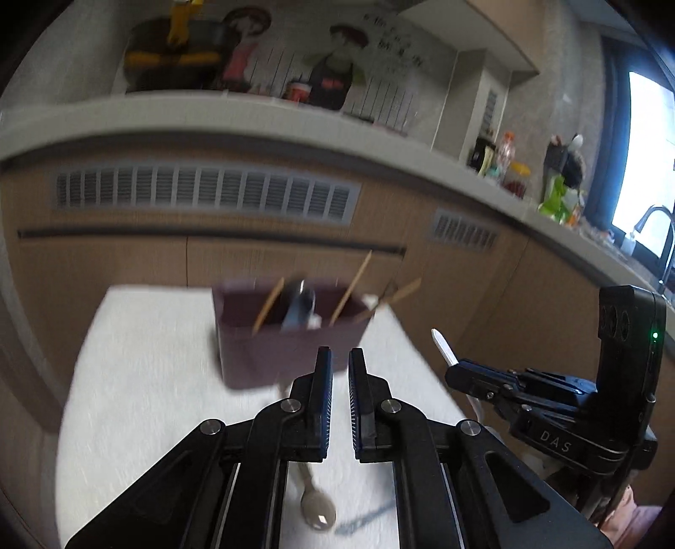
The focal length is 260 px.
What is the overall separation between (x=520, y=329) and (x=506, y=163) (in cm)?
62.9

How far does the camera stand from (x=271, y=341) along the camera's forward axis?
0.26 metres

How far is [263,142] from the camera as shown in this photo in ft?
1.12

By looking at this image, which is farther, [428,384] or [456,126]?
[456,126]

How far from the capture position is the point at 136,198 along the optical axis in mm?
302

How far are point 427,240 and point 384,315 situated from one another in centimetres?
19.9

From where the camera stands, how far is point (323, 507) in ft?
0.59

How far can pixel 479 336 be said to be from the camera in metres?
0.79

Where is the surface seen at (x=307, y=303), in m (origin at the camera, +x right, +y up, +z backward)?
(-0.032, -0.018, -0.267)

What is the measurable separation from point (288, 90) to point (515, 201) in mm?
778

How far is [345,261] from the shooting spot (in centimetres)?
51.3

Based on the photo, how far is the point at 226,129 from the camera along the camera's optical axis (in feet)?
0.96

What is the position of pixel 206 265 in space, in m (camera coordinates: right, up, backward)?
(-0.233, 0.035, -0.414)

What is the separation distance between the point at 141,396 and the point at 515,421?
0.36 m

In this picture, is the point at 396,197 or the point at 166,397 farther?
the point at 396,197

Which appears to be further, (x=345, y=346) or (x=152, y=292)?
(x=152, y=292)

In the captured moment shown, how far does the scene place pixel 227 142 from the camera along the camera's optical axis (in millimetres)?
319
